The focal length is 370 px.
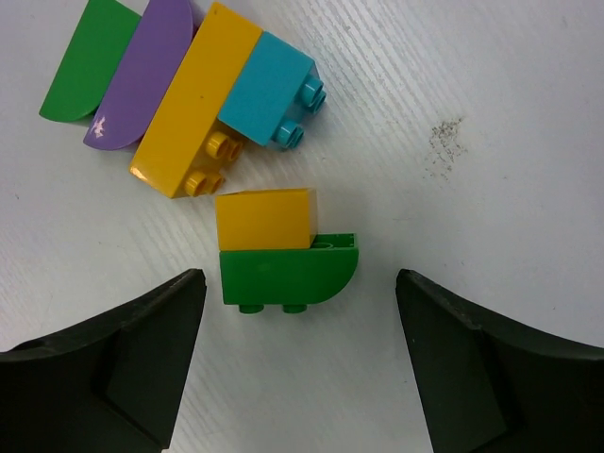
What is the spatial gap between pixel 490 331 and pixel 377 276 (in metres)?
0.07

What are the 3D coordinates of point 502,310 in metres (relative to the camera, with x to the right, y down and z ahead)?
(0.081, 0.034, 0.147)

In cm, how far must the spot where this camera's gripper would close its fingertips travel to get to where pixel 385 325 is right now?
4.2

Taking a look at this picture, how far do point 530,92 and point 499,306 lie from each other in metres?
0.08

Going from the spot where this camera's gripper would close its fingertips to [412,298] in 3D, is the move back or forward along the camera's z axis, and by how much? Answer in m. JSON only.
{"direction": "back", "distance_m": 0.021}

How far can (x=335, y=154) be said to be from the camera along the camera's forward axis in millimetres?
148

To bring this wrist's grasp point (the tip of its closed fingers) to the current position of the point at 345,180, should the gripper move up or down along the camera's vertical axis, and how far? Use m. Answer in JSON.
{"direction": "up", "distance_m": 0.038}

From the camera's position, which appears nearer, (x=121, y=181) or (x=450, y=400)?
(x=450, y=400)

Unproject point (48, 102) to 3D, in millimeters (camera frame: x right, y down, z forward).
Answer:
(-88, -43, 129)

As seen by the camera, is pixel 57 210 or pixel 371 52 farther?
pixel 57 210

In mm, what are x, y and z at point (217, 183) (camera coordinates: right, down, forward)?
(-33, -17, 151)

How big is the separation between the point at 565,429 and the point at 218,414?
0.15 m

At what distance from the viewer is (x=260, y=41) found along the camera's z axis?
0.382ft

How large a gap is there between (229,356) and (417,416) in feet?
0.28

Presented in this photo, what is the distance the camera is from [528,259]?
14.3cm

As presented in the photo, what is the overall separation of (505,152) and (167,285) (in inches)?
5.21

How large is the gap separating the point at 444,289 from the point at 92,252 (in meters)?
0.15

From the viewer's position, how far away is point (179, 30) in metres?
0.12

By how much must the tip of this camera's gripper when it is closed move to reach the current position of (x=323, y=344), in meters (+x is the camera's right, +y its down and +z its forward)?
(0.010, 0.030, 0.010)

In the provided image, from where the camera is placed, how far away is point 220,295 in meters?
0.16

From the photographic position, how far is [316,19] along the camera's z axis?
14.3cm

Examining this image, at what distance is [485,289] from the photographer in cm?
14.7

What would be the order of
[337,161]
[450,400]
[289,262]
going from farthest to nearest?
[337,161] > [289,262] > [450,400]

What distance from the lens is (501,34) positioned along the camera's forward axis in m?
0.14

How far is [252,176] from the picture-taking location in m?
0.15

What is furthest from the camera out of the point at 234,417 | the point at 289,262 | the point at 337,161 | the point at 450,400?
the point at 234,417

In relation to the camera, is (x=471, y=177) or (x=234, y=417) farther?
(x=234, y=417)
